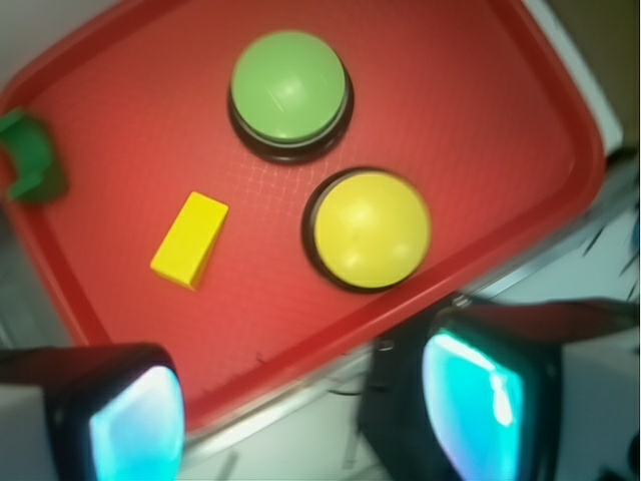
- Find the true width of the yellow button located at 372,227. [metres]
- 0.078 metres, roughly.
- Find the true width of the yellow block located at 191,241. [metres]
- 0.031 metres, roughly.
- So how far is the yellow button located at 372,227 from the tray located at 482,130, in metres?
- That's roughly 0.121 metres.
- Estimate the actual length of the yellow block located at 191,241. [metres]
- 0.060 metres end to end.
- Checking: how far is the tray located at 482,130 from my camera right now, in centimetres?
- Depth: 23.2 centimetres.
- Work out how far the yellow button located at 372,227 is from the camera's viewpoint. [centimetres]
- The depth is 19.4 centimetres.
